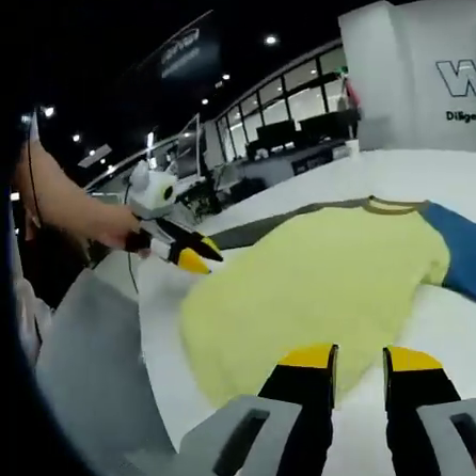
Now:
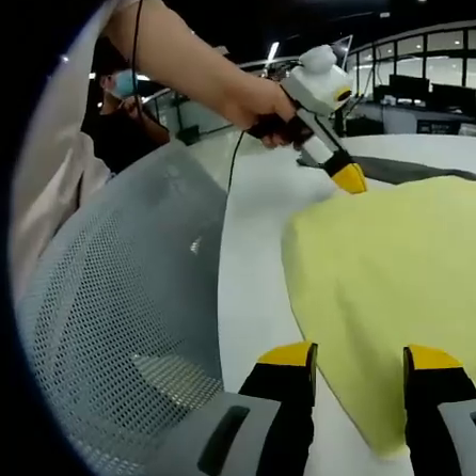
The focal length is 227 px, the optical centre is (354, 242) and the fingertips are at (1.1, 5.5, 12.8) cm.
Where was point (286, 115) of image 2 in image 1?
[137, 229]
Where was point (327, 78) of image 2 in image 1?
[148, 189]
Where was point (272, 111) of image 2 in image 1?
[129, 229]
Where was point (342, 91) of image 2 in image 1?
[163, 191]
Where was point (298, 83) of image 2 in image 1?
[134, 201]
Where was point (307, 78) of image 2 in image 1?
[138, 194]
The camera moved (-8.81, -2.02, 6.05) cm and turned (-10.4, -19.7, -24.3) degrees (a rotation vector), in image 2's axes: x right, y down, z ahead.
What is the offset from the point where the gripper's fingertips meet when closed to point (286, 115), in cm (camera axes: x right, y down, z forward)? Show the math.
Match in image 1: (137, 229)
Lens distortion: too large to triangulate
Depth by eye ≈ 22.5 cm
Right of the camera ≈ -7.8 cm
Down from the camera ≈ -14.7 cm
From the fingertips = (right, down, depth) - fingertips = (-7.8, -14.7, 22.5) - (1.1, 5.5, 12.8) = (-8.9, -20.2, 9.7) cm
Is that point where the fingertips would close? no
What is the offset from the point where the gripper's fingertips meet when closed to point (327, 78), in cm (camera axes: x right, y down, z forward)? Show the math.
Match in image 1: (148, 189)
Lens distortion: too large to triangulate
Depth by eye ≈ 21.1 cm
Right of the camera ≈ -3.1 cm
Down from the camera ≈ -19.1 cm
From the fingertips = (right, down, depth) - fingertips = (-3.1, -19.1, 21.1) - (1.1, 5.5, 12.8) = (-4.2, -24.6, 8.3) cm
Is that point where the fingertips would close? no
